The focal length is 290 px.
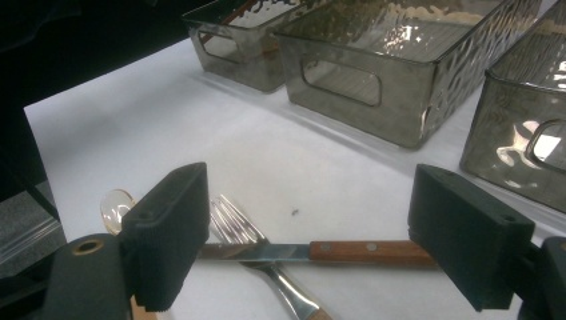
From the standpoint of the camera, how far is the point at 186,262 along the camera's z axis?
0.079 m

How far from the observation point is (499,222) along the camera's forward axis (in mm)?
64

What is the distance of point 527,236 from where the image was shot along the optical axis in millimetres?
63

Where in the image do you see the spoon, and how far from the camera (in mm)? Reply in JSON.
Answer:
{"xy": [115, 202], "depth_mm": 239}

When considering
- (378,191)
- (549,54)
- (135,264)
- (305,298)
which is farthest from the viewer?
(549,54)

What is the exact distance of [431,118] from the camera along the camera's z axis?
22.2 cm

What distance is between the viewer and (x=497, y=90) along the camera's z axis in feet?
0.524

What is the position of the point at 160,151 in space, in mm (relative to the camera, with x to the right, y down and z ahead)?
(-125, -9, 298)

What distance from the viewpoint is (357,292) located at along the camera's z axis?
16.4cm

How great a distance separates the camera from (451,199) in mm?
78

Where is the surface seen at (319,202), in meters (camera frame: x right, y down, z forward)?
(0.027, 0.031, 0.215)

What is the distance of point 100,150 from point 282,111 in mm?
205

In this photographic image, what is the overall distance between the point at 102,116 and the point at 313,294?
352mm

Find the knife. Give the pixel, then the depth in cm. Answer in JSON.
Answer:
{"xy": [321, 252], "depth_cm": 17.3}

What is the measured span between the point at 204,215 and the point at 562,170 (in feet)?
0.622

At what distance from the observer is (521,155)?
17.0 cm

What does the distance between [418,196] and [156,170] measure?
24.7 cm

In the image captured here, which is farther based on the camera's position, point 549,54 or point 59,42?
point 59,42

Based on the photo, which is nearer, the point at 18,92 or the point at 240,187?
the point at 240,187
